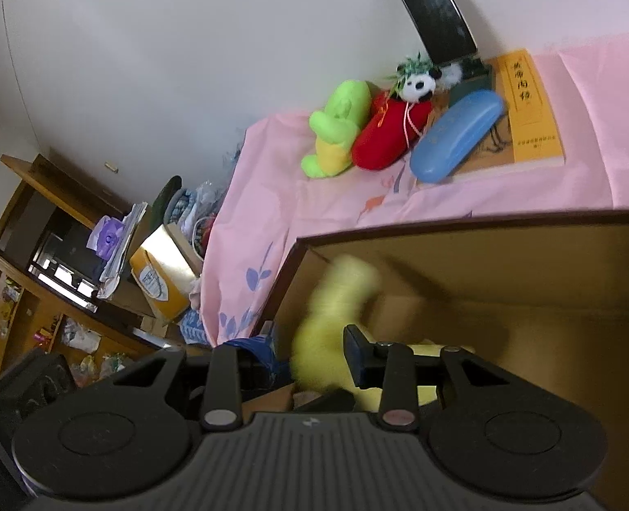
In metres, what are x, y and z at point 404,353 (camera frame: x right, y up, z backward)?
(0.027, -0.030, -0.086)

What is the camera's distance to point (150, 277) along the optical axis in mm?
676

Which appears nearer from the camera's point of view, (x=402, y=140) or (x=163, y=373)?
(x=163, y=373)

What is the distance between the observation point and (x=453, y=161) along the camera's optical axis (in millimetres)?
291

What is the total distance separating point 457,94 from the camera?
1.161 ft

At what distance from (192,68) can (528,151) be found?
0.677m

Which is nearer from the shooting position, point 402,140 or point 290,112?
point 402,140

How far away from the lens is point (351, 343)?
0.113 metres

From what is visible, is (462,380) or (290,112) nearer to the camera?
(462,380)

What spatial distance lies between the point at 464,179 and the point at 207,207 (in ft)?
2.020

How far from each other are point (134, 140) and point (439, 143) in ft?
3.517

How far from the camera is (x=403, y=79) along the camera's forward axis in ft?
1.208

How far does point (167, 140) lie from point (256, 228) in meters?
0.590

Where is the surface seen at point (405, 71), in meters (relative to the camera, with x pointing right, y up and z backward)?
(0.131, 0.265, -0.367)

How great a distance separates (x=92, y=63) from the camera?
57.9 centimetres

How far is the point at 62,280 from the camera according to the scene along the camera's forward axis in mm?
3014

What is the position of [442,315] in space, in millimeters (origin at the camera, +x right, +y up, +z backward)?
(111, -52, -245)

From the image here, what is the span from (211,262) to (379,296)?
388 millimetres

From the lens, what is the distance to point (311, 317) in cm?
26.2

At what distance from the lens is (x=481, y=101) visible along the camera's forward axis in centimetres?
28.3

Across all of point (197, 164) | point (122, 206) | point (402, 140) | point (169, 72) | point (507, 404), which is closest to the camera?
point (507, 404)

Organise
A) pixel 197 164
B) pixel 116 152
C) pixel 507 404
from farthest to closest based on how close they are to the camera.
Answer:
pixel 116 152 → pixel 197 164 → pixel 507 404

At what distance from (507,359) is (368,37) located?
486 millimetres
